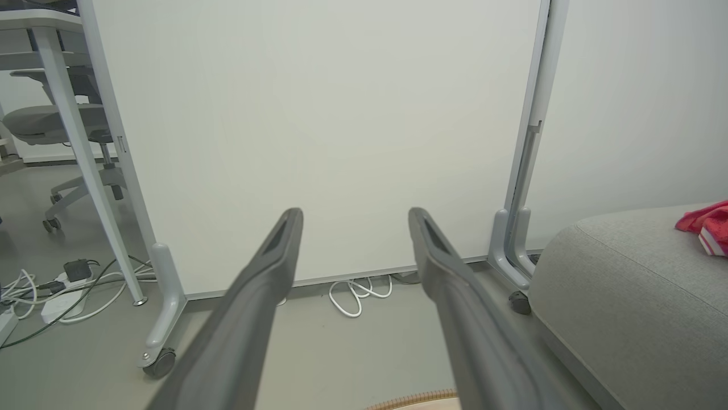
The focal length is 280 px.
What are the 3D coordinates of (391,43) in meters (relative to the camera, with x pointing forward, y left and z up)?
(0.623, -0.061, 0.347)

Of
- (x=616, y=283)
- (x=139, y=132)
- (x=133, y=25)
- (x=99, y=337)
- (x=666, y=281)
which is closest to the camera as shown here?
(x=666, y=281)

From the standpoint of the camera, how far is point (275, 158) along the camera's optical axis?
2.199 feet

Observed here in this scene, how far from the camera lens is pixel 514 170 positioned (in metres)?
0.805

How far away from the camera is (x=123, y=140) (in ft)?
1.952

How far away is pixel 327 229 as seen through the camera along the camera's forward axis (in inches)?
30.20

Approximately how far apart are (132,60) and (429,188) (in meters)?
0.742

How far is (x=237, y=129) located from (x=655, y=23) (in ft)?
3.699

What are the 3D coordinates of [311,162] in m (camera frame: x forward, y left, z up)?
(0.690, 0.132, 0.085)

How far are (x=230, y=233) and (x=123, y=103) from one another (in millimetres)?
371

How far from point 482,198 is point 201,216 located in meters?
0.773

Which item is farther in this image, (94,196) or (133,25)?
(94,196)

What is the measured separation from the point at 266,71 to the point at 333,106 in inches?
6.36

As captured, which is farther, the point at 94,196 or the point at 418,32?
the point at 94,196

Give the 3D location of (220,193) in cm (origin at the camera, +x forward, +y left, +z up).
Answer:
(67.8, 35.4, 0.7)

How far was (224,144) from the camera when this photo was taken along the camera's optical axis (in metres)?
0.638

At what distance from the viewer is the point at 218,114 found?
2.009ft

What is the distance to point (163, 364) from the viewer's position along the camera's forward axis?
616 millimetres

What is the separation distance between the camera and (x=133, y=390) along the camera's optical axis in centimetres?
58.6

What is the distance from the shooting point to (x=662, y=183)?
3.032 feet

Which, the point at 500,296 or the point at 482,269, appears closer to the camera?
the point at 500,296

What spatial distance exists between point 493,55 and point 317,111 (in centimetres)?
45.3

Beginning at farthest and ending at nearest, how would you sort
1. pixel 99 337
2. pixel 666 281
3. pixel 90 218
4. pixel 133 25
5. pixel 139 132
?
pixel 90 218 → pixel 99 337 → pixel 139 132 → pixel 133 25 → pixel 666 281
